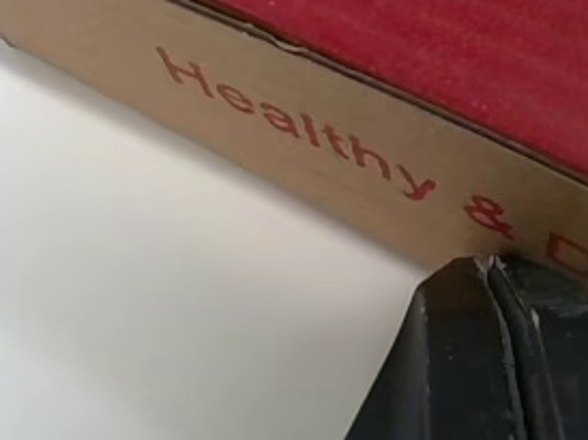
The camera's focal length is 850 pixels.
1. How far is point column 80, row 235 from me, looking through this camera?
Maybe 12.5 centimetres.
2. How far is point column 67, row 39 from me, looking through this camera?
Maybe 12.1 centimetres.
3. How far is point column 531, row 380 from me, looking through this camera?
Maybe 6.8 centimetres.
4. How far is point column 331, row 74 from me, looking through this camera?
Maybe 8.5 centimetres.
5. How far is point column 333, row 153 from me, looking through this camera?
Maybe 10.1 centimetres.
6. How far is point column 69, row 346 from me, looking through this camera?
Maybe 11.8 centimetres.
